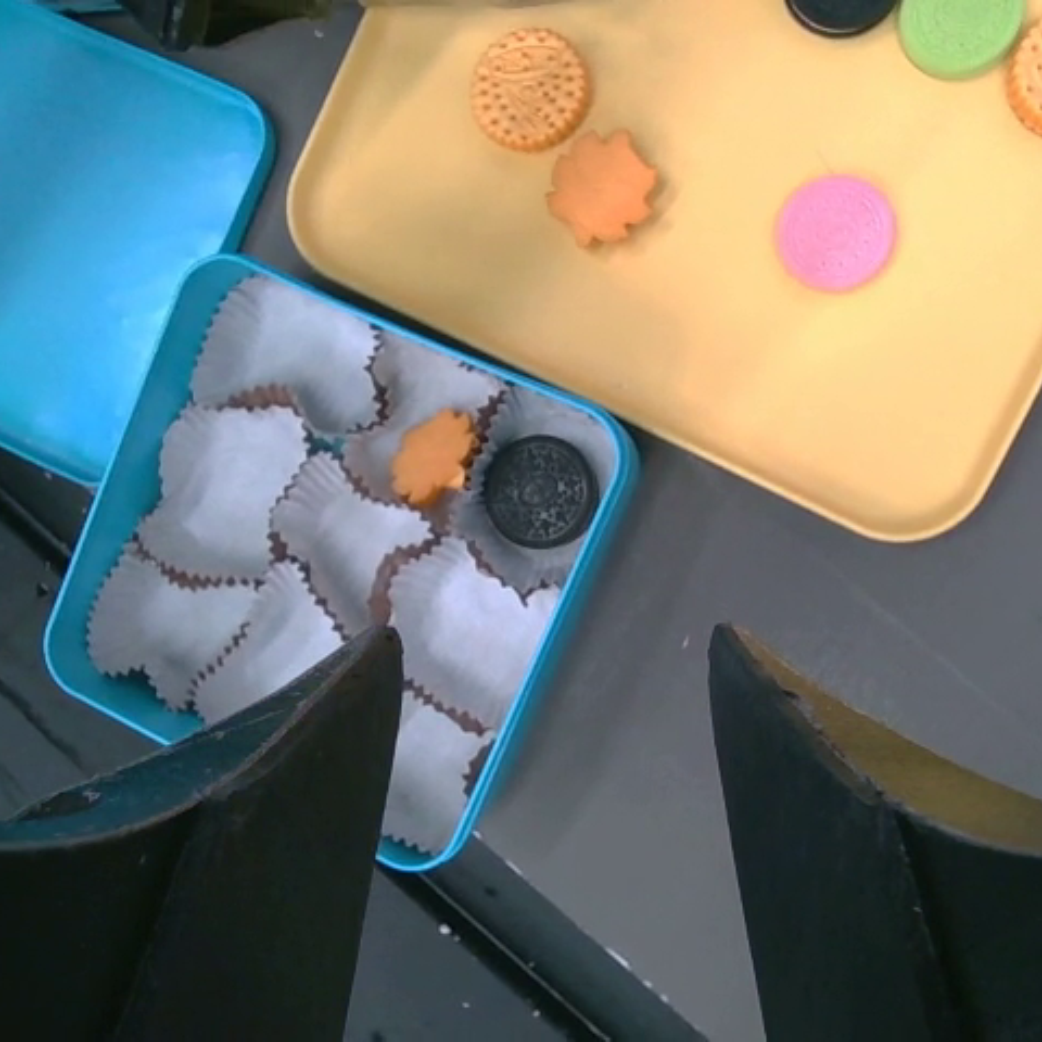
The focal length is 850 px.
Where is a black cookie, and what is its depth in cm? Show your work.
Position in the image: (541, 489)
Opposite edges: (526, 436), (553, 546)
Apparent size = √((553 − 526)² + (546 − 436)²) = 113 px
True size ≈ 4.4 cm
Distance from the camera = focal length × true size ÷ apparent size = 850 × 4.4 ÷ 113 = 33.1 cm
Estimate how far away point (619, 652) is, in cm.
34.5
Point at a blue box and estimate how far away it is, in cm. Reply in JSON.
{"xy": [626, 467], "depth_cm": 30.7}
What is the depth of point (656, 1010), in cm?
34.6
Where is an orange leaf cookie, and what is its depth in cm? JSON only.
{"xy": [433, 452], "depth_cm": 33.5}
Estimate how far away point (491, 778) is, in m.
0.31
